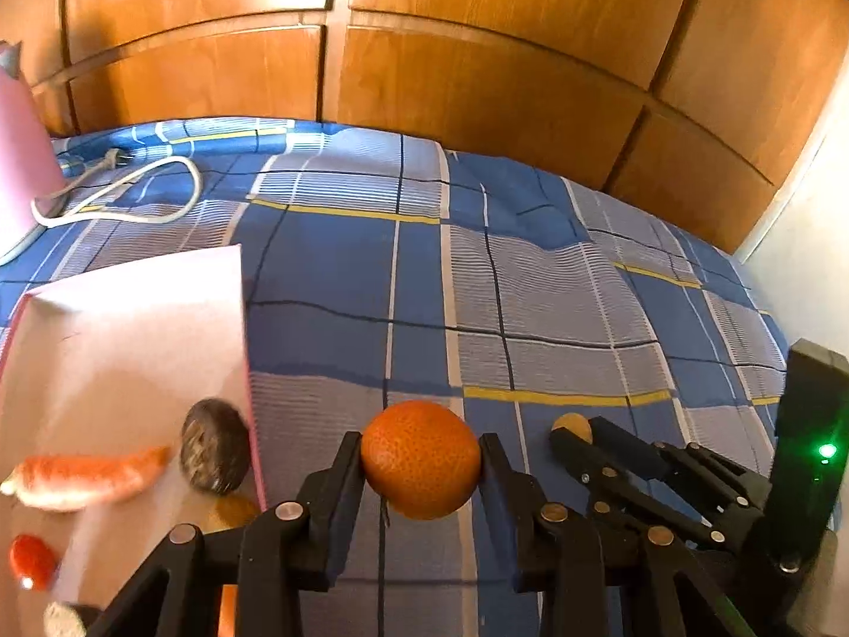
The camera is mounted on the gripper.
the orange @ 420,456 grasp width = 0.038 meters
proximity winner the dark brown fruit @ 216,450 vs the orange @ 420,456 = the orange
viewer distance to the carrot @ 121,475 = 0.120 meters
